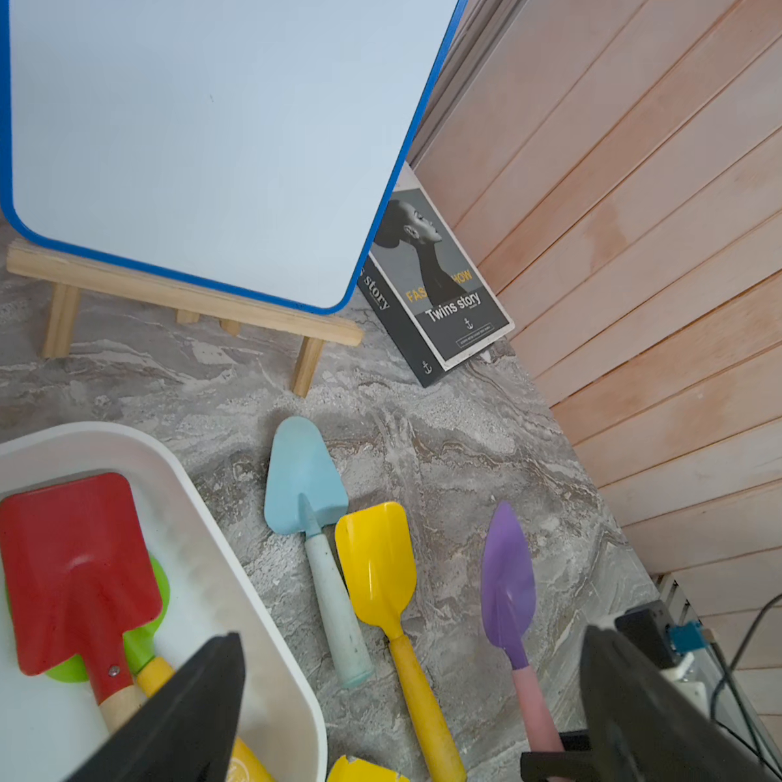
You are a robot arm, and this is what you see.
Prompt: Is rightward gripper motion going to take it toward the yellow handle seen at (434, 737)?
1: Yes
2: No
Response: 1

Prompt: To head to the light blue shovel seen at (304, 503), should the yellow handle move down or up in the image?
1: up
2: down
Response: 1

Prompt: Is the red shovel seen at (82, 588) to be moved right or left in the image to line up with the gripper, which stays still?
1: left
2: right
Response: 2

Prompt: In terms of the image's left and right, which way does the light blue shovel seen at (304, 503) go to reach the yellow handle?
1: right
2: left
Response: 1

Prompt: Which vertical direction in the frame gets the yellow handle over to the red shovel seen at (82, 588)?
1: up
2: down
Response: 1

